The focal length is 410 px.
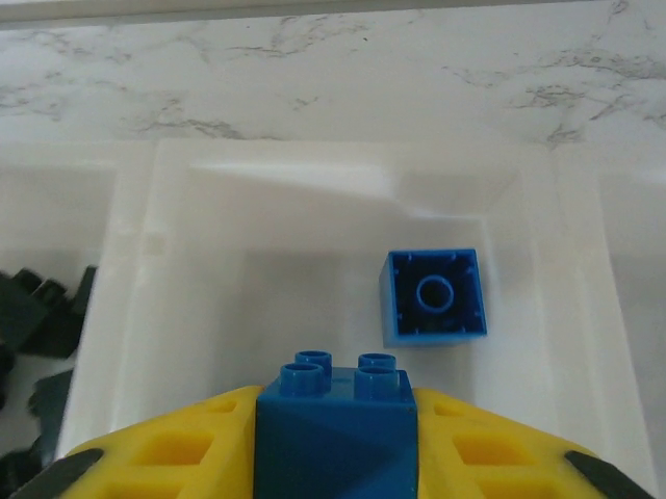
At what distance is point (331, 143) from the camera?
0.412 feet

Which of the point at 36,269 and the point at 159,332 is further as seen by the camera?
the point at 36,269

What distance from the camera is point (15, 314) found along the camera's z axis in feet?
0.509

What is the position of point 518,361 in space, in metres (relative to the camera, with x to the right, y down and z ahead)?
(0.056, 0.033, 0.124)

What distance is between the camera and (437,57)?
9.15 inches

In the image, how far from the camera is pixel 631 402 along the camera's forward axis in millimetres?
98

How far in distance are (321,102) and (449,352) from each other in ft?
0.479

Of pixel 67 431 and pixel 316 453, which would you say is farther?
pixel 67 431

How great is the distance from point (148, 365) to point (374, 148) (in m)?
0.088

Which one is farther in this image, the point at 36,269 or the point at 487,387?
the point at 36,269

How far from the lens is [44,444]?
0.141m

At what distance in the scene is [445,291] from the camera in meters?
0.147

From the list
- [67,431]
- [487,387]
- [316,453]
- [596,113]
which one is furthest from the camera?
[596,113]

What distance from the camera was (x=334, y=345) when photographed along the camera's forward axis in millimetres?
180

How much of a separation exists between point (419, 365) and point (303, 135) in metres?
0.130

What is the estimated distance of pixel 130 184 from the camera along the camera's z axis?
122 mm

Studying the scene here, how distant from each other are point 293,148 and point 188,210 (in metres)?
0.037

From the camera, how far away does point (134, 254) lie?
11.4cm

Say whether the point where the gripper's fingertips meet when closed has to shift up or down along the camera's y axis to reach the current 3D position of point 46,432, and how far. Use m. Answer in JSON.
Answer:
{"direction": "down", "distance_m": 0.027}

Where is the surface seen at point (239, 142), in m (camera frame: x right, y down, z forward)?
(-0.029, -0.034, 0.125)

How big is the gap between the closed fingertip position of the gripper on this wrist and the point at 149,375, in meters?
0.049

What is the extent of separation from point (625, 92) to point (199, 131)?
0.234 metres

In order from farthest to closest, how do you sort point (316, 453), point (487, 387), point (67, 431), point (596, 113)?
point (596, 113) > point (487, 387) > point (67, 431) > point (316, 453)

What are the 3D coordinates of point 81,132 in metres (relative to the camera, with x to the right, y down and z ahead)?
(-0.137, -0.066, 0.222)

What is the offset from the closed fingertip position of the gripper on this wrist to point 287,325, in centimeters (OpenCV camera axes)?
(-2.1, -0.4, 8.9)

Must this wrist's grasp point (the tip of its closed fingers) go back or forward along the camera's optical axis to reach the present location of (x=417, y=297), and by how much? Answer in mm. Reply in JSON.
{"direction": "forward", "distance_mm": 52}

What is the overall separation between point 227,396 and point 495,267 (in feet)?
0.326
